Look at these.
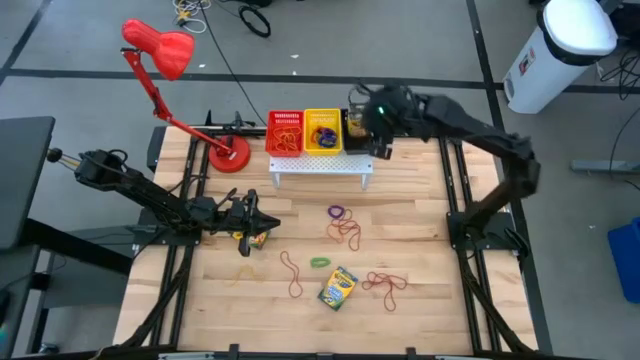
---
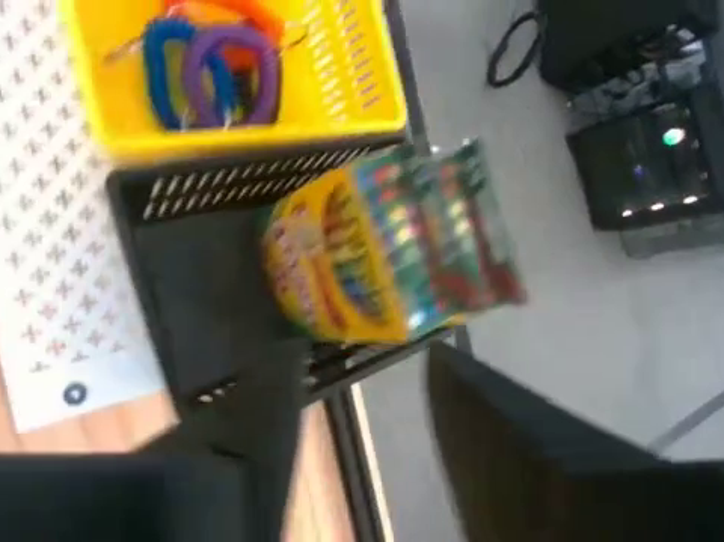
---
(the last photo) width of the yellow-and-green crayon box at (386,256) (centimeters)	7.4
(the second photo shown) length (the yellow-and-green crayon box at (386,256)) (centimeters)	11.4
